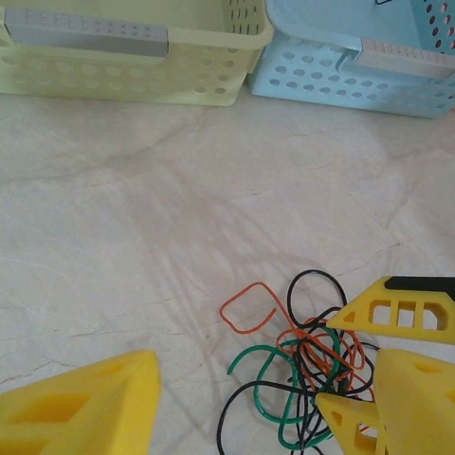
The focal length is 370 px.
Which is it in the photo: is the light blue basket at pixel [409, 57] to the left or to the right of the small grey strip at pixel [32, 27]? Right.
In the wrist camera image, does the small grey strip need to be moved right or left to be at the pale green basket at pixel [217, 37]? Right.
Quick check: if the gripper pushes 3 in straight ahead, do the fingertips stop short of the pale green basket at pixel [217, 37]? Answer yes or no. Yes.
